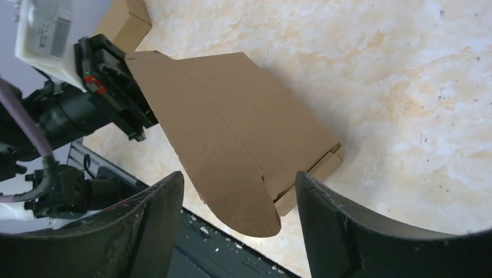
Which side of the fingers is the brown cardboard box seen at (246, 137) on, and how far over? Around 5 millimeters right.
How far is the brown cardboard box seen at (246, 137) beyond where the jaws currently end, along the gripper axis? Roughly 56 millimeters.
